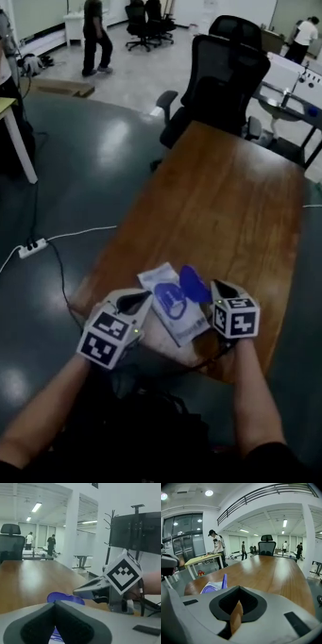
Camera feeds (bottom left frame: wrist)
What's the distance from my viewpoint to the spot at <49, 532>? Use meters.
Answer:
Looks like 5.197 meters.
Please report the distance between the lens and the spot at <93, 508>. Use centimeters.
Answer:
Somewhere near 361.4 centimeters.
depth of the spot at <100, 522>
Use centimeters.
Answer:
Approximately 259.0 centimeters.
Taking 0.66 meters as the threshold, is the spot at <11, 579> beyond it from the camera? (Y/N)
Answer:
N
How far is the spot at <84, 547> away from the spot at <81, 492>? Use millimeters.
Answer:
They're about 1760 millimeters apart.
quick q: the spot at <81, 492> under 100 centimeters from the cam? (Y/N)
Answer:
N
